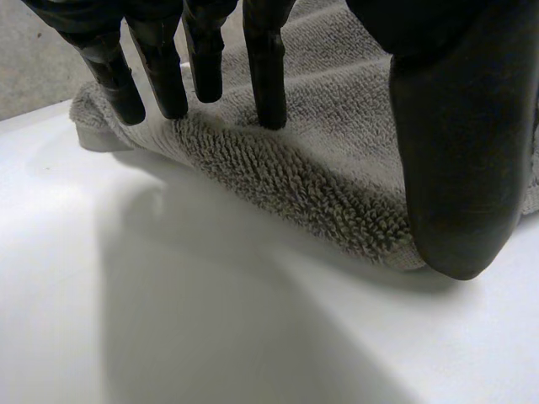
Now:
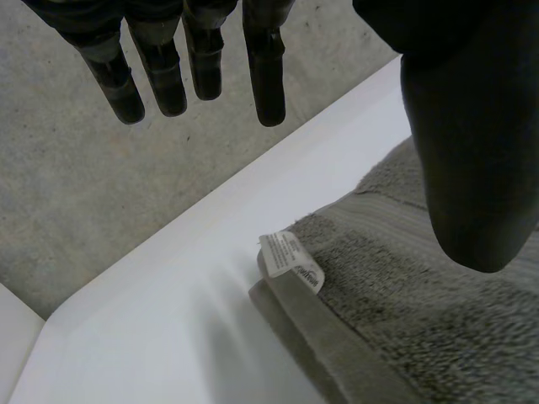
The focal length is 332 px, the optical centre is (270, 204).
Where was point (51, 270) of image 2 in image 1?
out of view
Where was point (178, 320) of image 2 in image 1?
out of view
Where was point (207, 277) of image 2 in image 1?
out of view
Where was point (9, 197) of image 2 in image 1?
out of view
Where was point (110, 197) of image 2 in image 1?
out of view
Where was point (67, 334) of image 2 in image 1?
out of view
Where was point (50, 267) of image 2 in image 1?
out of view
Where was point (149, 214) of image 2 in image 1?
out of view
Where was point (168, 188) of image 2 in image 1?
[5, 83]
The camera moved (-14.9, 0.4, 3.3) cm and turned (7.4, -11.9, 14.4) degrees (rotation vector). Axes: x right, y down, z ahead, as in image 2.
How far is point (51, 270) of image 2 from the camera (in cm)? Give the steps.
Same point in image 1: out of view, so can't triangulate
Depth by eye ≈ 51.7 cm
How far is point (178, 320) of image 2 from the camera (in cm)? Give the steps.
Same point in image 1: out of view, so can't triangulate
Depth by eye ≈ 33.0 cm
